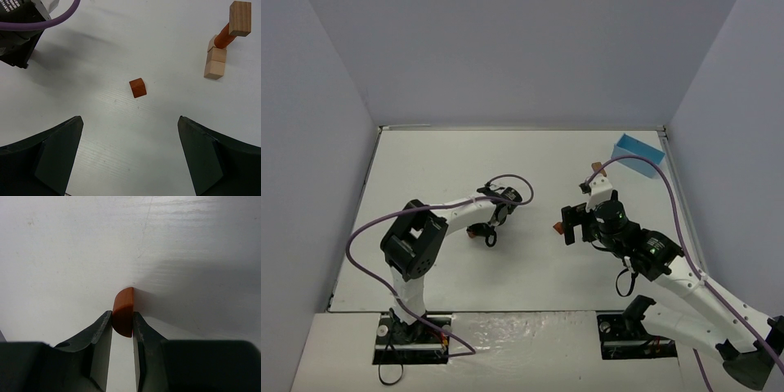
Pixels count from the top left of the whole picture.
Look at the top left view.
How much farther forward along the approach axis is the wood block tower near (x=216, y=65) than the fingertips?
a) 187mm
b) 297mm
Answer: a) 187mm
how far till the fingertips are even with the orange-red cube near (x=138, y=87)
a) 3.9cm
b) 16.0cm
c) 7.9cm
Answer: b) 16.0cm
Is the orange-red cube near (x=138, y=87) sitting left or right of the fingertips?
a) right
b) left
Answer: a) right
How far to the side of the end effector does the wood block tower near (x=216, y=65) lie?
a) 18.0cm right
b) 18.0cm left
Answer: a) 18.0cm right
